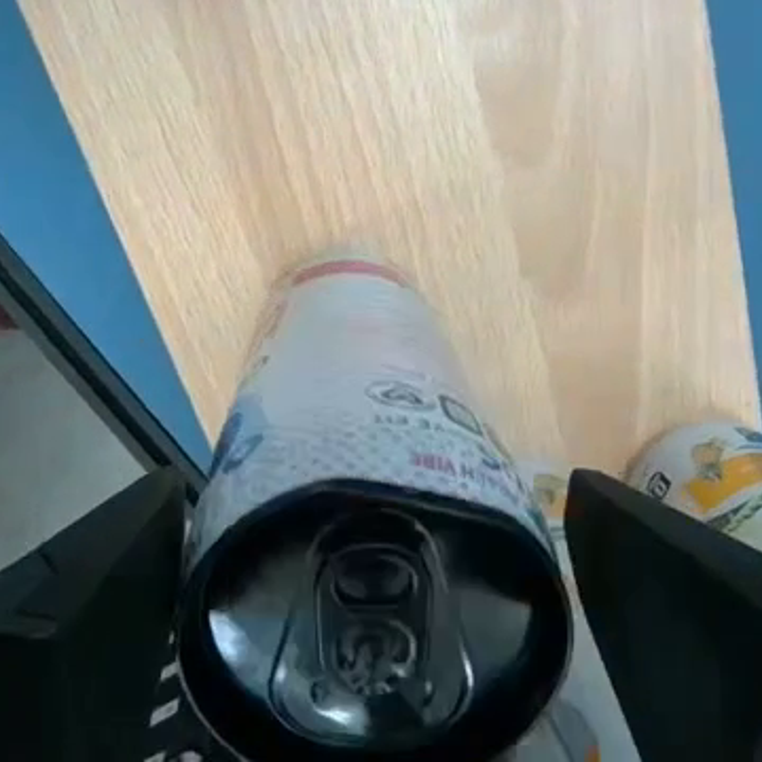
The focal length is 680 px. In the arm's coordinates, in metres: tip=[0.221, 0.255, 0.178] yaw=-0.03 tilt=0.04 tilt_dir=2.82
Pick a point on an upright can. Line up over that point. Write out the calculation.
Upright can: at (367, 532)
Spot straight below the gripper: (388, 496)
Error right in the image ≈ -0.003 m
Error up in the image ≈ 0.009 m (measured in the arm's xy plane; from this camera angle, the point appears below the landing spot)
Image right, in the arm's axes = (cos(yaw), sin(yaw)) = (cos(-0.03), sin(-0.03)) = (1.000, -0.030)
Image up, in the arm's axes = (-sin(yaw), cos(yaw)) = (0.030, 1.000)
Move = error right × image right + error up × image up = -0.003 × (1.000, -0.030) + 0.009 × (0.030, 1.000) = (-0.003, 0.009) m
Target = tip + move = (0.221, 0.255) + (-0.003, 0.009) = (0.218, 0.264) m
Length of the move = √((-0.003)² + 0.009²) = 0.009 m
Lined up before moving (within 0.02 m)? 0.009 < 0.02, so yes
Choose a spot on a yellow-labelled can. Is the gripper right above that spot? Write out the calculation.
Yellow-labelled can: at (758, 519)
Spot straight below the gripper: (388, 496)
Error right in the image ≈ 0.115 m
Error up in the image ≈ -0.051 m
Image right, in the arm's axes = (cos(yaw), sin(yaw)) = (cos(-0.03), sin(-0.03)) = (1.000, -0.030)
Image up, in the arm's axes = (-sin(yaw), cos(yaw)) = (0.030, 1.000)
Move = error right × image right + error up × image up = 0.115 × (1.000, -0.030) + (-0.051) × (0.030, 1.000) = (0.113, -0.054) m
Target = tip + move = (0.221, 0.255) + (0.113, -0.054) = (0.334, 0.201) m
Length of the move = √(0.113² + (-0.054)²) = 0.125 m
Lined up (within 0.02 m)? 0.125 ≥ 0.02, so no
